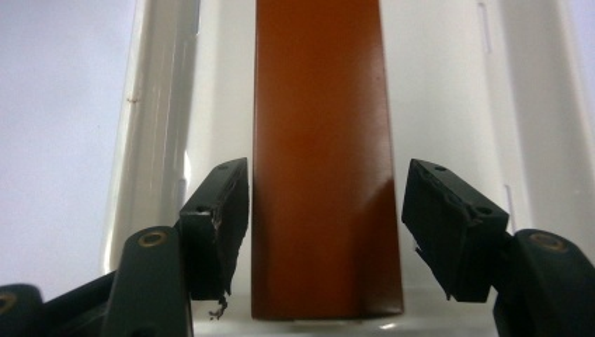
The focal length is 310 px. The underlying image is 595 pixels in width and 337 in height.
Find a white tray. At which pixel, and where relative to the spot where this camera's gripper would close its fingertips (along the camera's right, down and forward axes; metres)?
(153, 106), offset (-0.072, -0.034, 0.022)

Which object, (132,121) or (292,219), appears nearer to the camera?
(292,219)

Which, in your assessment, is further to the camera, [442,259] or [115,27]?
[115,27]

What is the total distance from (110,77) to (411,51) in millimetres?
169

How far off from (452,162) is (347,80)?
10.5 cm

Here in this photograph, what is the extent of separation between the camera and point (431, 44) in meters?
0.181

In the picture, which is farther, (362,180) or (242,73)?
(242,73)

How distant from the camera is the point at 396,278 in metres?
0.082

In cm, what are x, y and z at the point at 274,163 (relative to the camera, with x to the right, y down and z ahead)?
(-0.6, -0.1, 8.7)

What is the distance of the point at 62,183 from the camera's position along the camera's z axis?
0.149 metres

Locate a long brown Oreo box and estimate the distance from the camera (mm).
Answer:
(319, 141), 89 mm

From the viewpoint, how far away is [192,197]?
0.073 m

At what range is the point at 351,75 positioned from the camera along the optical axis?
0.304 feet

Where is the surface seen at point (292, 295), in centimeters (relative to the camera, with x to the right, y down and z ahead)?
(-0.1, 3.4, 8.1)

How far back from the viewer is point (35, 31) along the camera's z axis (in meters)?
0.162

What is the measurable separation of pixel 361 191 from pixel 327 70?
38mm

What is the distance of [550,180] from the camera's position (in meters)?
0.152

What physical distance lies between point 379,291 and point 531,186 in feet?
0.439

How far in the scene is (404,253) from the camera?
0.495ft
